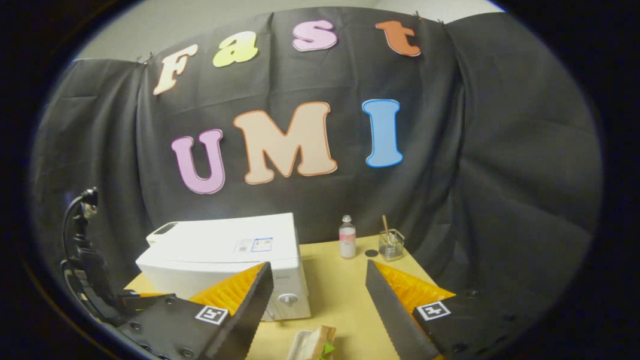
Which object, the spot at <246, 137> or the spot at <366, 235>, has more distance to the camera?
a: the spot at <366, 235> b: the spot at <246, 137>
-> a
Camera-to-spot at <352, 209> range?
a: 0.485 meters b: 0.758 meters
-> b
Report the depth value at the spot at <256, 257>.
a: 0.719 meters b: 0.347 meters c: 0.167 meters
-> b
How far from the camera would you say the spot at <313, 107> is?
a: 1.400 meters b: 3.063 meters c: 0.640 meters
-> c
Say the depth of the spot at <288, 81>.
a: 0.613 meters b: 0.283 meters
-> a
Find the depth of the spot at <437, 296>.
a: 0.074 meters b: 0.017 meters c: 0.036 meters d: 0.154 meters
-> a
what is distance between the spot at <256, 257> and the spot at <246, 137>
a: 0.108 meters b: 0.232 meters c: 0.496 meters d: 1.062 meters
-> c
